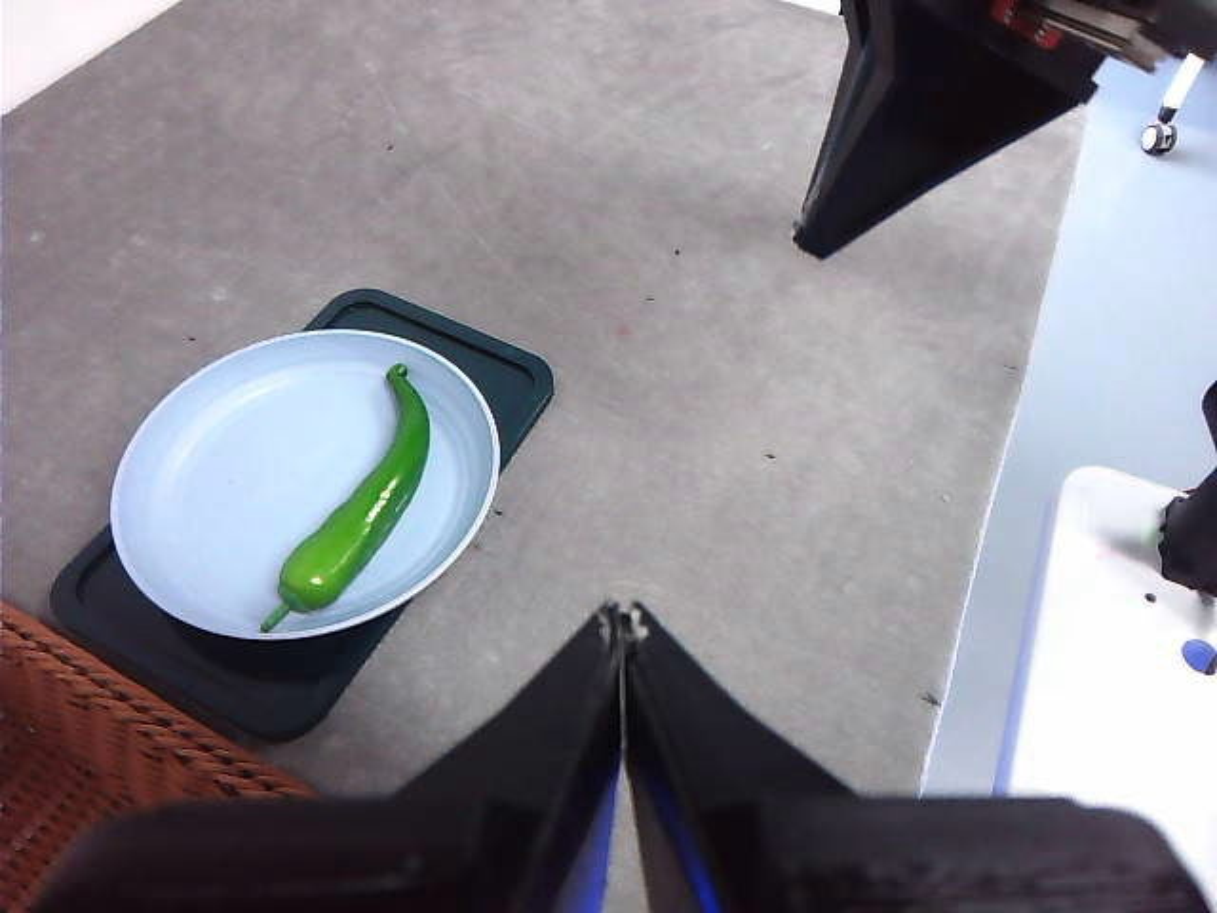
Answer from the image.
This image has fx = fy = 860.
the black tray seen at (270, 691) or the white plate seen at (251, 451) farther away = white plate
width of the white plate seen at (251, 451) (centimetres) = 20
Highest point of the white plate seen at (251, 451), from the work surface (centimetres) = 3
